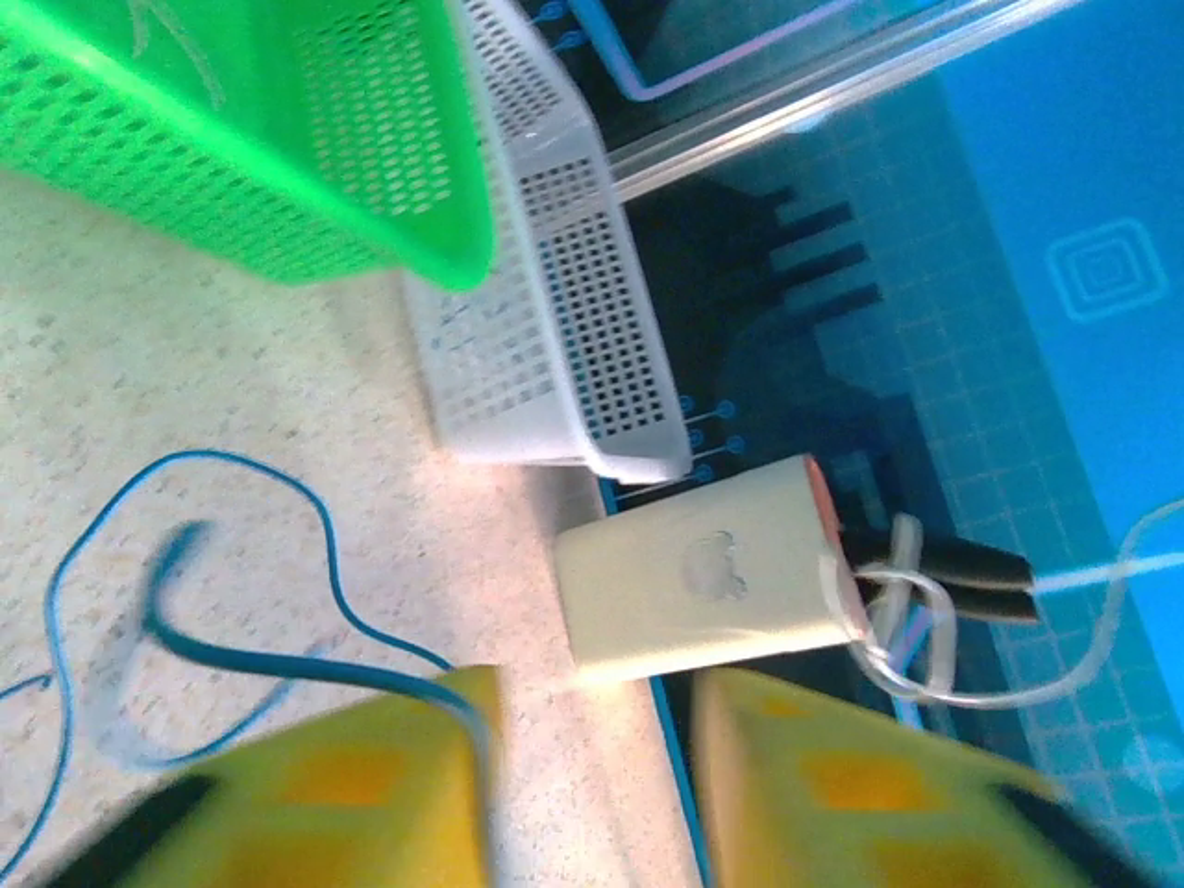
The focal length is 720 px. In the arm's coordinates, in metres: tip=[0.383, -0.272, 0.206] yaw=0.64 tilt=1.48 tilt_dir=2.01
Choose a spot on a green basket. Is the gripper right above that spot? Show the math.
Green basket: pixel (339, 147)
Where the gripper would land: left of the picture
Offset right in the picture ~ -0.026 m, after correcting for the viewing angle (in raw pixels, the point is right of the landing spot)
Offset up in the picture ~ 0.345 m
Picture right, in the arm's axes = (cos(yaw), sin(yaw)) = (cos(0.64), sin(0.64)) = (0.802, 0.597)
Picture up, in the arm's axes = (-sin(yaw), cos(yaw)) = (-0.597, 0.802)
Move = offset right * picture right + offset up * picture up = -0.026 * (0.802, 0.597) + 0.345 * (-0.597, 0.802) = (-0.227, 0.261) m
New position = tip + move = (0.383, -0.272) + (-0.227, 0.261) = (0.156, -0.011) m
Length of the move = sqrt((-0.227)**2 + 0.261**2) = 0.346 m
Lined up (within 0.02 m)? 0.346 >= 0.02, so no
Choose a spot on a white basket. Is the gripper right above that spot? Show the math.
White basket: pixel (544, 361)
Where the gripper would land: left of the picture
Offset right in the picture ~ 0.102 m
Offset up in the picture ~ 0.273 m
Picture right, in the arm's axes = (cos(yaw), sin(yaw)) = (cos(0.64), sin(0.64)) = (0.802, 0.597)
Picture up, in the arm's axes = (-sin(yaw), cos(yaw)) = (-0.597, 0.802)
Move = offset right * picture right + offset up * picture up = 0.102 * (0.802, 0.597) + 0.273 * (-0.597, 0.802) = (-0.081, 0.280) m
New position = tip + move = (0.383, -0.272) + (-0.081, 0.280) = (0.302, 0.008) m
Length of the move = sqrt((-0.081)**2 + 0.280**2) = 0.291 m
Lined up (within 0.02 m)? 0.291 >= 0.02, so no
